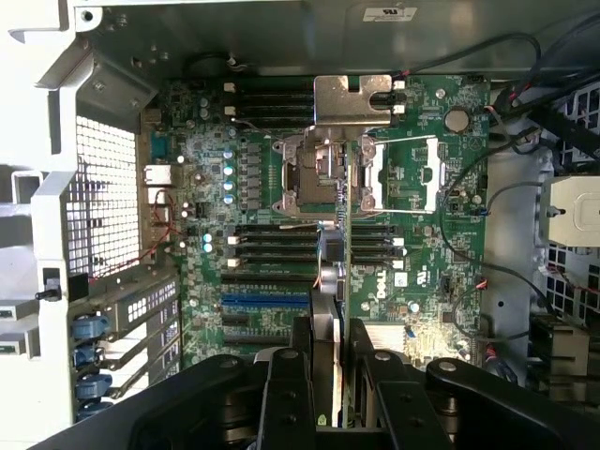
Depth-wise, the surface at [14, 427] exceeds the surface at [572, 297] by 0.097m.
Looking through the camera, the surface at [212, 404] is about 0.092m away.
The additional distance from the camera to the surface at [200, 187], beyond the surface at [47, 135], is 0.133m.
The image puts the surface at [49, 332] at a depth of 0.206m.
The surface at [572, 297] and the surface at [14, 427] sit about 0.570m from each other.
In camera coordinates, the surface at [73, 63] has a depth of 0.206m.
The surface at [212, 404] lies at a distance from the surface at [47, 135] of about 0.201m.
